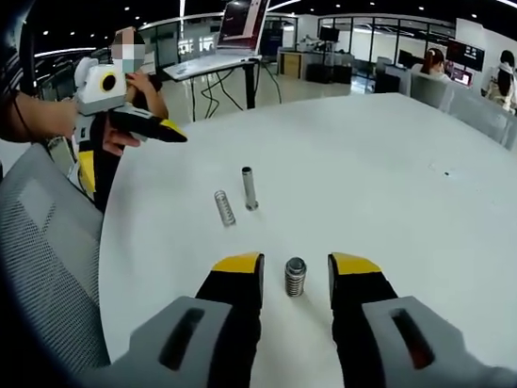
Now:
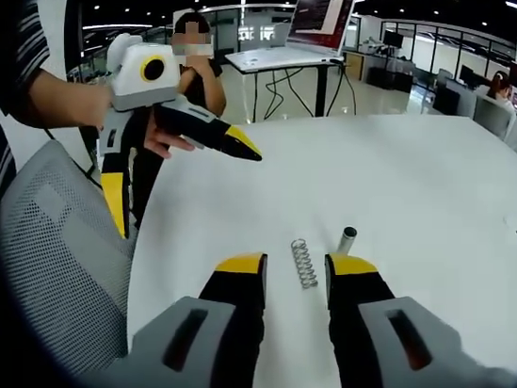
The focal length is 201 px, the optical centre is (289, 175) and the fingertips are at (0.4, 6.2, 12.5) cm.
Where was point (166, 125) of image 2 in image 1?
[118, 127]
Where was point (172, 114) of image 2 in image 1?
[122, 116]
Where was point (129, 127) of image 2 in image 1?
[93, 127]
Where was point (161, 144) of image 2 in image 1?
[116, 145]
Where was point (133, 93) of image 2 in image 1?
[95, 101]
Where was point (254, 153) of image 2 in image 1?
[181, 136]
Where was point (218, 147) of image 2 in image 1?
[156, 136]
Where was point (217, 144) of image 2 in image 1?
[155, 134]
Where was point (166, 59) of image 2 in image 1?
[117, 75]
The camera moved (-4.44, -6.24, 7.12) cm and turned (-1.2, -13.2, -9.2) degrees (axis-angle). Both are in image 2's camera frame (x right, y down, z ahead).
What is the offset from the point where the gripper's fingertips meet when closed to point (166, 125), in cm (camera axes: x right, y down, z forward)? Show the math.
Same point in image 1: (118, 127)
Lens distortion: too large to triangulate
Depth by eye ≈ 18.6 cm
Right of the camera ≈ -13.5 cm
Down from the camera ≈ -5.4 cm
From the fingertips = (right, down, depth) − fingertips = (-13.5, -5.4, 18.6) − (0.4, 6.2, 12.5) = (-13.9, -11.6, 6.1) cm
Is that point where the fingertips would close? no
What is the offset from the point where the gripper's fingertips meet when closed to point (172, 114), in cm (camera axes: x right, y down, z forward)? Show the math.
Same point in image 1: (122, 116)
Lens distortion: too large to triangulate
Depth by eye ≈ 17.7 cm
Right of the camera ≈ -12.1 cm
Down from the camera ≈ -6.3 cm
From the fingertips = (right, down, depth) − fingertips = (-12.1, -6.3, 17.7) − (0.4, 6.2, 12.5) = (-12.5, -12.5, 5.2) cm
Is that point where the fingertips would close? no
